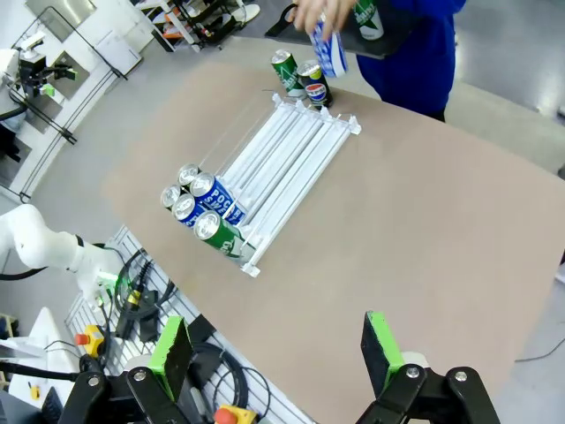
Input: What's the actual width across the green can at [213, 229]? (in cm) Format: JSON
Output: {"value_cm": 4.8}
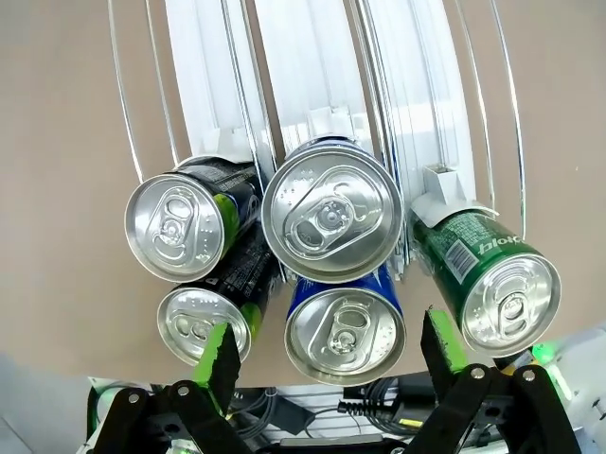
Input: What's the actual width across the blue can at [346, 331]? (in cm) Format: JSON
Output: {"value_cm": 5.0}
